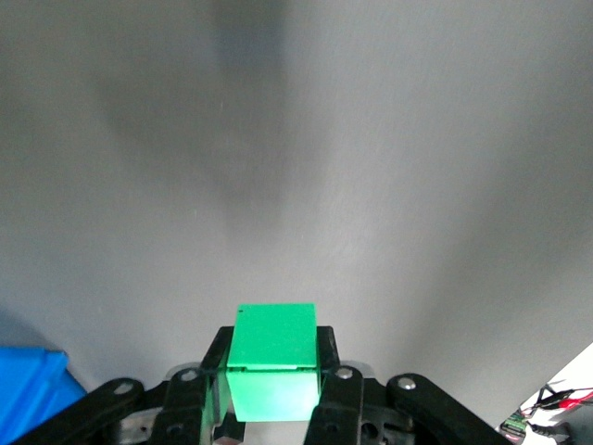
Operator: Which side of the image centre has room free of the blue bin at x=38, y=387, right or left?
[A] right
[B] left
Robot: A
Operator: After mirroring the image top-to-bottom, is the blue bin at x=38, y=387 on the left or right side?
[A] left
[B] right
Robot: A
